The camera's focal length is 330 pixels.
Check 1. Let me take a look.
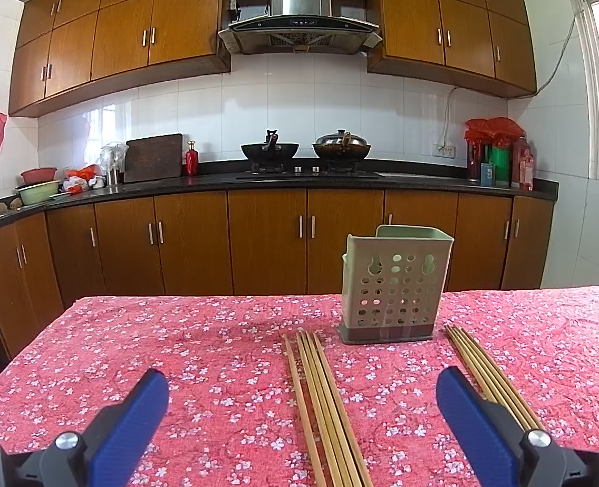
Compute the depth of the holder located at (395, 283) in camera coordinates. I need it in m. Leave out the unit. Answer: 0.38
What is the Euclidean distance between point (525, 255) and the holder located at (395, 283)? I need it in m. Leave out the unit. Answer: 1.79
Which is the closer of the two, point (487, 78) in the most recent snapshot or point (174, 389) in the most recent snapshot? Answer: point (174, 389) in the most recent snapshot
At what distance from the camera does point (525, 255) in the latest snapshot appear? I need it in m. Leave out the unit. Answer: 1.65
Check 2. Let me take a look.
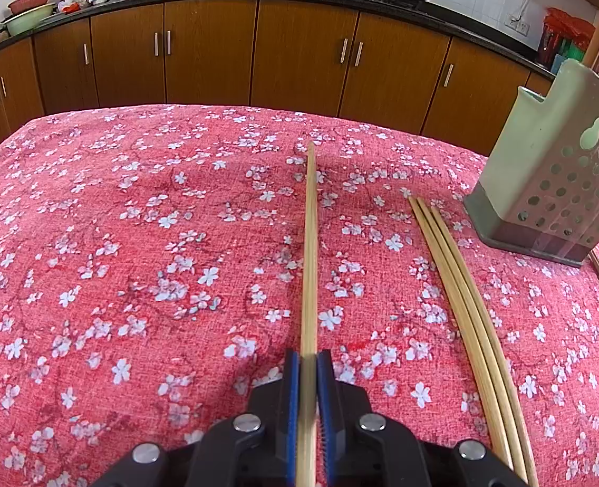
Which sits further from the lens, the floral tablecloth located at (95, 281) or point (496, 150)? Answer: point (496, 150)
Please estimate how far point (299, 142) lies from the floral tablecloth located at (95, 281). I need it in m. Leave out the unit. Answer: 0.18
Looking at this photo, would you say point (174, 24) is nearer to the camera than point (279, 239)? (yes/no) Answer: no
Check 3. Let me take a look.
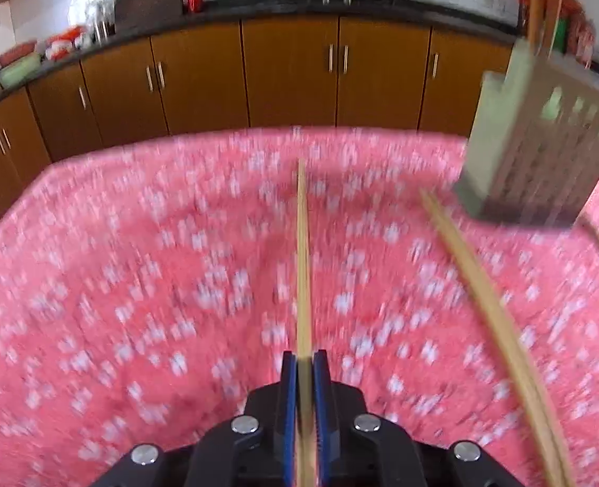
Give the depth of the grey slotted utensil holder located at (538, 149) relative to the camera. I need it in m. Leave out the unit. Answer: 0.18
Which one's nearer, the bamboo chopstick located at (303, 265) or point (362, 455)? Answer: point (362, 455)
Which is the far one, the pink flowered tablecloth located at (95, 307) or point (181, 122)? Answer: point (181, 122)
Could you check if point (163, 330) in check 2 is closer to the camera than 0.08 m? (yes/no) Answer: no
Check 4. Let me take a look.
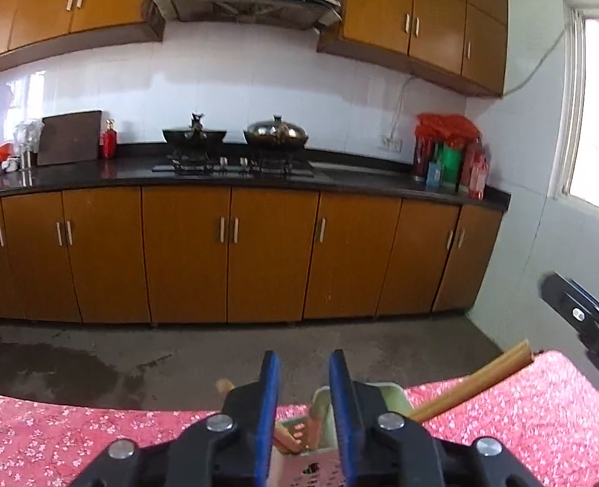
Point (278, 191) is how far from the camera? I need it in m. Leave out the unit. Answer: 1.35
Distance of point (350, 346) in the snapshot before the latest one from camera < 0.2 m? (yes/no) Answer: yes
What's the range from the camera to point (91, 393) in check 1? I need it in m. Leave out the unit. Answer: 0.28
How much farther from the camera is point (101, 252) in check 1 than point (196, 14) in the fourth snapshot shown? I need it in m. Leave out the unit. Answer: 0.21
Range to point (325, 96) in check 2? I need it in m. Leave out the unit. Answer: 1.26
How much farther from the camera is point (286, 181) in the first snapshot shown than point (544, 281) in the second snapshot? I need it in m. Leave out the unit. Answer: 1.33
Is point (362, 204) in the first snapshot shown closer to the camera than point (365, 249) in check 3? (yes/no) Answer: no
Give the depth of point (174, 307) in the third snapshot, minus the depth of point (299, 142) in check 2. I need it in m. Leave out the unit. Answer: -0.08
